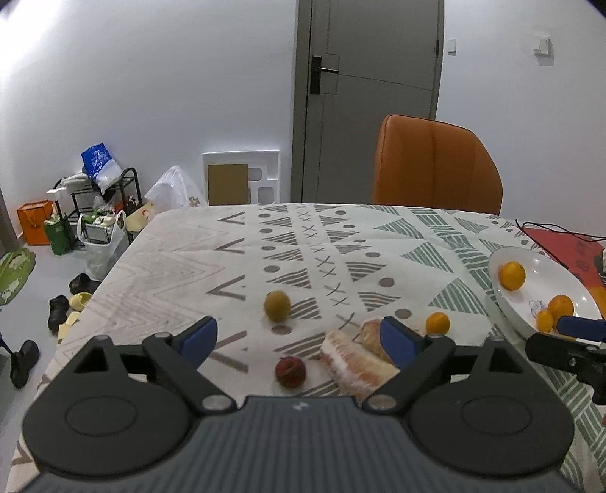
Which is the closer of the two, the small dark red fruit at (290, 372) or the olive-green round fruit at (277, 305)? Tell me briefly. The small dark red fruit, it seems.
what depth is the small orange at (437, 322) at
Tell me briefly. Maybe 24.0 cm.
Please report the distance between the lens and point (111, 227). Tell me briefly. Looks like 128.7 cm.
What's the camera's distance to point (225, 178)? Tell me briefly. Somewhere near 157.1 cm.
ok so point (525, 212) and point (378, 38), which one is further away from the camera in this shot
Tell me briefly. Point (378, 38) is further away.
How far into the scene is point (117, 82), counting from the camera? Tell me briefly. It's about 119.9 cm away.
